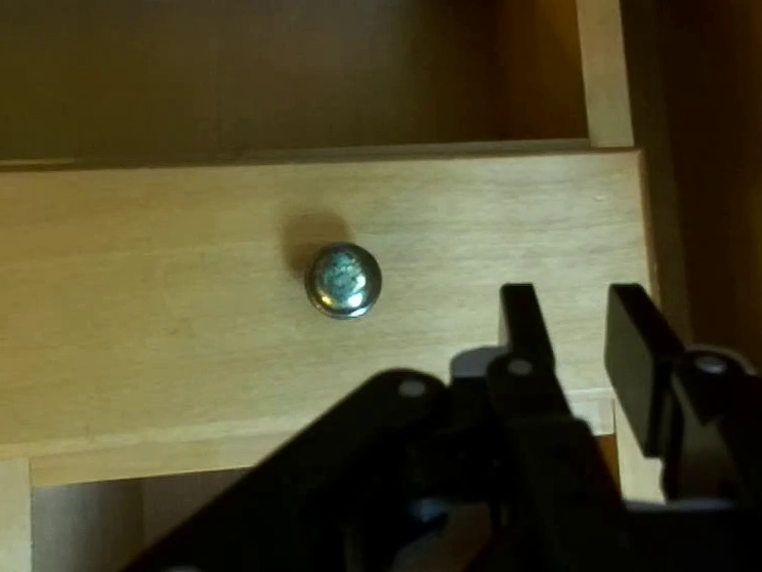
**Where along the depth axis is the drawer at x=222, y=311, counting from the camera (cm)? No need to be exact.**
24 cm

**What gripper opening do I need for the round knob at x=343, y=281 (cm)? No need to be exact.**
2 cm

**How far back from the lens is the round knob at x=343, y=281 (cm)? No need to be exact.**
22 cm

